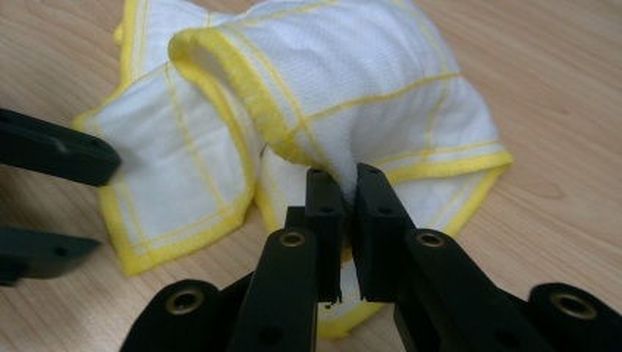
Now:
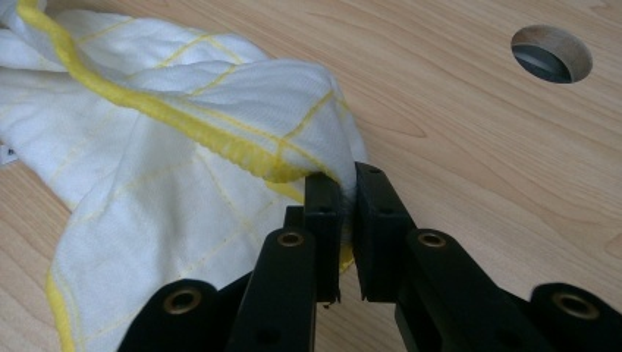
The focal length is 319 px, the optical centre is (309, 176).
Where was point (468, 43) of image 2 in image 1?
[593, 48]
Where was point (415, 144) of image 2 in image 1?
[559, 118]
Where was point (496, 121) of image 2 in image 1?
out of view
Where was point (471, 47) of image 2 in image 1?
[596, 52]
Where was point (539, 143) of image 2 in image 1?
out of view
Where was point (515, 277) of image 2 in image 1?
out of view
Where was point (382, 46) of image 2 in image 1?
[517, 41]
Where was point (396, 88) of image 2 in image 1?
[535, 74]
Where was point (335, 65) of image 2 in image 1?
[479, 49]
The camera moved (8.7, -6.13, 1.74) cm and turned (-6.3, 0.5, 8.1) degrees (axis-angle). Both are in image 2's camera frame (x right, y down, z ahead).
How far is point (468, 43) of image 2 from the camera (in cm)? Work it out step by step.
In image 1: (593, 48)
Lens distortion: small
Corrected for the turn = (593, 48) rotated by (6.3, -0.5, -8.1) degrees = (580, -35)
Parallax in x = 580 - 468 = 112 px
Pixels from centre = 580 - 309 = 271 px
Depth = (focal length * move right - pixels from centre * move ahead) / parallax = (319 * 8.7 - 271 * 1.74) / 112 = (2775.3 - 471.54) / 112 = 2303.76 / 112 = 20.6 cm
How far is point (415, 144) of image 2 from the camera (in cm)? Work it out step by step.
In image 1: (559, 118)
Lens distortion: small
Corrected for the turn = (559, 118) rotated by (6.3, -0.5, -8.1) degrees = (549, 46)
Parallax in x = 549 - 415 = 134 px
Pixels from centre = 549 - 309 = 240 px
Depth = (focal length * move right - pixels from centre * move ahead) / parallax = (319 * 8.7 - 240 * 1.74) / 134 = (2775.3 - 417.6) / 134 = 2357.7 / 134 = 17.6 cm
